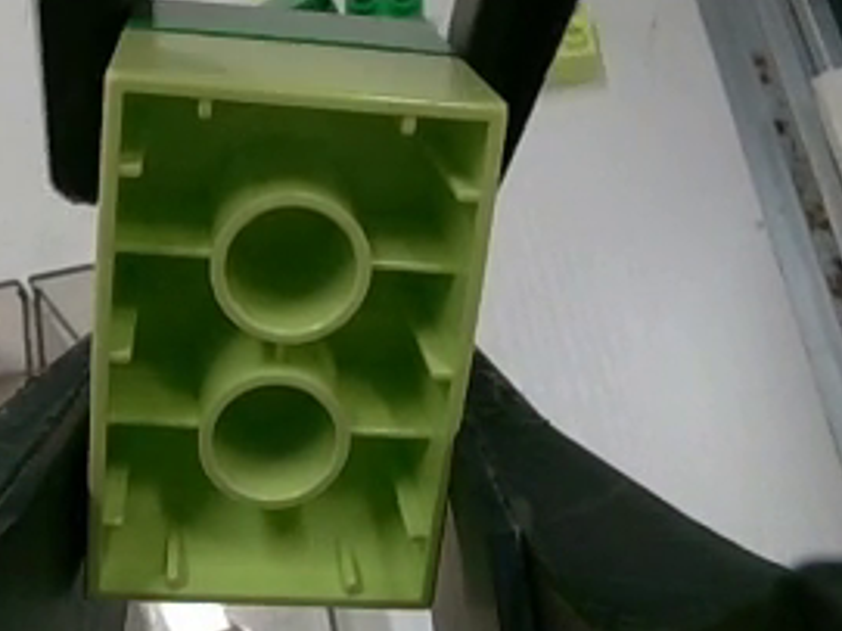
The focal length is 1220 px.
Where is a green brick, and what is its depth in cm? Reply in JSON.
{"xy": [296, 194], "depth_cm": 9.8}
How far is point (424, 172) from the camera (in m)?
0.105
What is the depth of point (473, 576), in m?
0.088
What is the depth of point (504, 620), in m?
0.073
